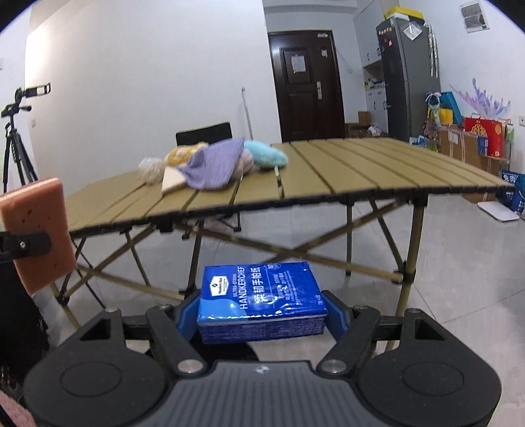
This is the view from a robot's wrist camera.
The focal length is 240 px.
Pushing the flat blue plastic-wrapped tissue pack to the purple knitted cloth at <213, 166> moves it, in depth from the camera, farther
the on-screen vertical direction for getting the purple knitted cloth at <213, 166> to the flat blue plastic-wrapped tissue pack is down
